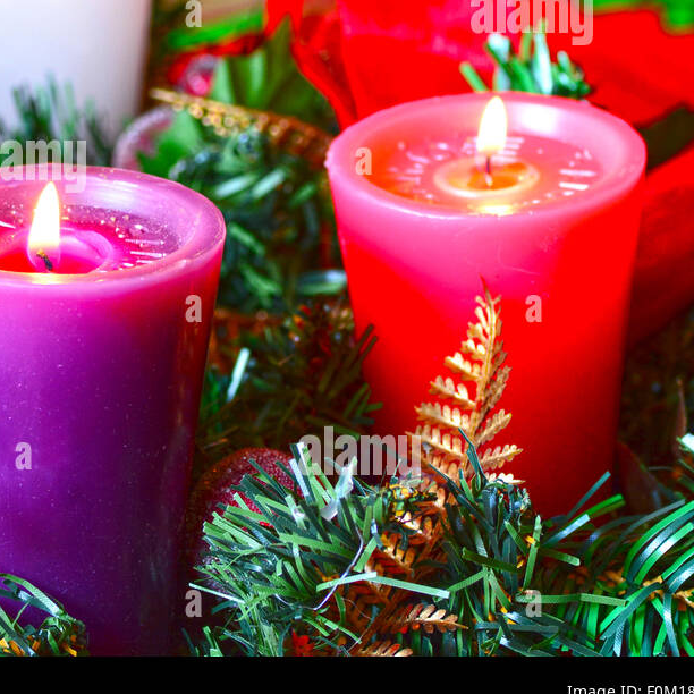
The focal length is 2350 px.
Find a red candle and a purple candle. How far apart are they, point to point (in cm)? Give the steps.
Red candle: pixel (510, 243), depth ≈ 35.9 cm
Purple candle: pixel (59, 383), depth ≈ 34.0 cm
Gap across the image ≈ 7.2 cm
Depth gap = 35.9 - 34.0 = 1.9 cm
Total distance = sqrt(gap across the image^2 + depth gap^2) = sqrt(7.2^2 + 1.9^2) = 7.4 cm
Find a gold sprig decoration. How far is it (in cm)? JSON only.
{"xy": [429, 493], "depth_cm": 35.4}
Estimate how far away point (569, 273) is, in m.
0.363
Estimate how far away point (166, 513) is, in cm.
36.0
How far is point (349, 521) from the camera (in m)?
0.351
